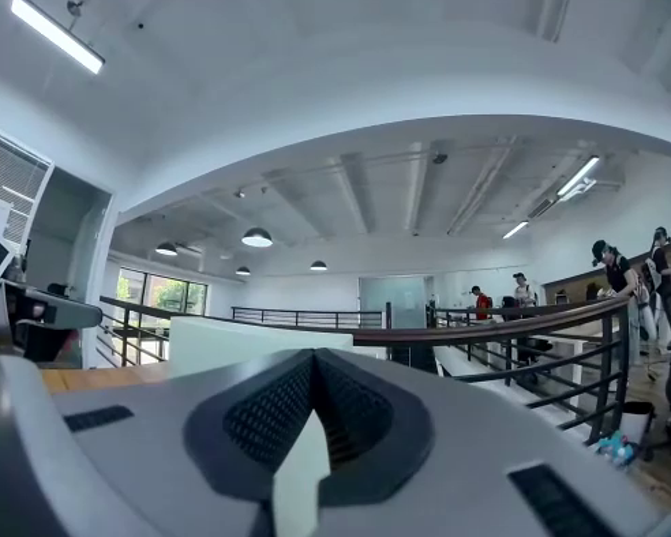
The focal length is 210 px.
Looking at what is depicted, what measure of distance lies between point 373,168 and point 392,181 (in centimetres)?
66.4

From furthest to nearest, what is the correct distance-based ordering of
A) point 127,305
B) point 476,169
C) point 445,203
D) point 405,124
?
point 445,203
point 476,169
point 127,305
point 405,124

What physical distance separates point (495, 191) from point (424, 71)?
13.774ft

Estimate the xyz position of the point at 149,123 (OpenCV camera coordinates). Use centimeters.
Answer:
(-283.1, -219.1, 193.5)

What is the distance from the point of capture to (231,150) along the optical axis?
4.605ft

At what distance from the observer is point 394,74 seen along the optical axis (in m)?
1.147

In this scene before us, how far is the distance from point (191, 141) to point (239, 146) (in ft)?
3.050

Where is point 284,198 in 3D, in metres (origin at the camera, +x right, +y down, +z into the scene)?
(-1.175, -1.627, 4.466)

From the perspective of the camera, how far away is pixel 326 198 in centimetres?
476.7

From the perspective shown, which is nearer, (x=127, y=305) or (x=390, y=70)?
(x=390, y=70)

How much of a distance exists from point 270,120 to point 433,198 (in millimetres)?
4450

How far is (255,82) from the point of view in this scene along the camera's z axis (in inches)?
63.22

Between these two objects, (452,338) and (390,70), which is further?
(390,70)

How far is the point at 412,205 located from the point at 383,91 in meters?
4.176

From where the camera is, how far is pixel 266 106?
4.671 ft

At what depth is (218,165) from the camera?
140.2 centimetres

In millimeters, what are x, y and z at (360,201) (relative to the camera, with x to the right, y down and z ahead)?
(647, -1672, 4928)

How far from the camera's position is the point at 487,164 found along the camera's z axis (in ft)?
10.365

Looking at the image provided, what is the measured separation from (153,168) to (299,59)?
7.281ft

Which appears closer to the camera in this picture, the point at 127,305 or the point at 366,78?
the point at 366,78

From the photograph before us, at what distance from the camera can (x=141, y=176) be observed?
1.920 meters

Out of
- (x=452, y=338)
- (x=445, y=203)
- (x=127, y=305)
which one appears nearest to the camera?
(x=452, y=338)

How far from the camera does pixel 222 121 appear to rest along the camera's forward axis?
5.154 ft
